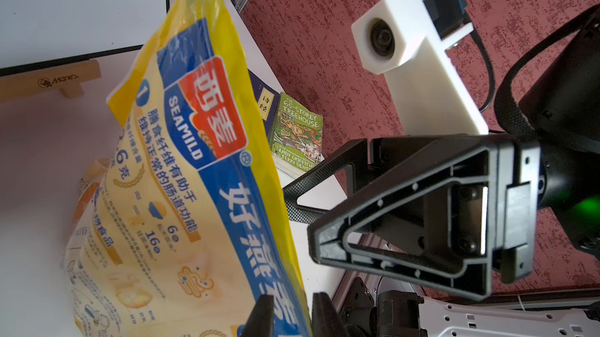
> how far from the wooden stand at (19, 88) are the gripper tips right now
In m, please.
0.317 m.
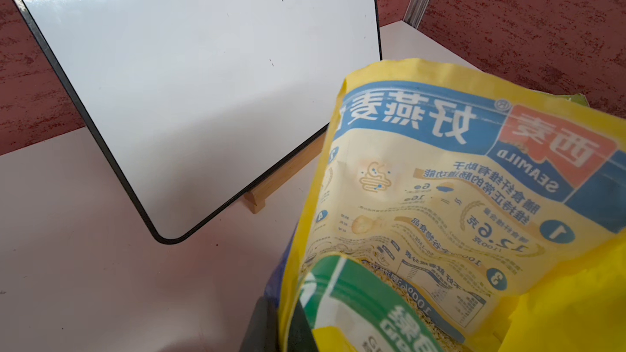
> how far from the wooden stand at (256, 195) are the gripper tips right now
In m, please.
0.252 m.
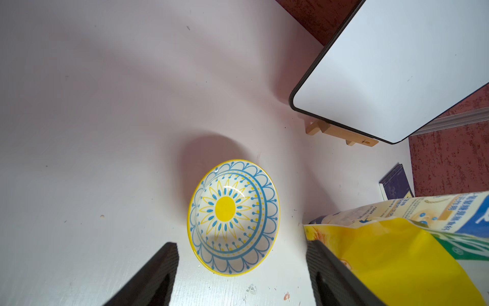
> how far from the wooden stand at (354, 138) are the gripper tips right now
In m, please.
0.373 m.
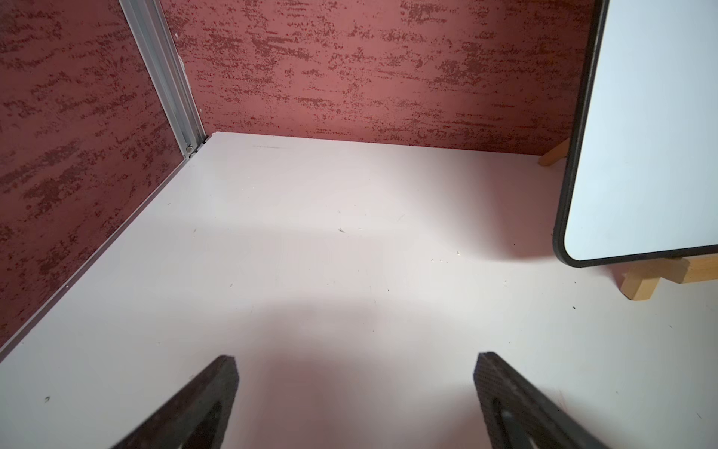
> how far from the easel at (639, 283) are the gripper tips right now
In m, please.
0.290 m.
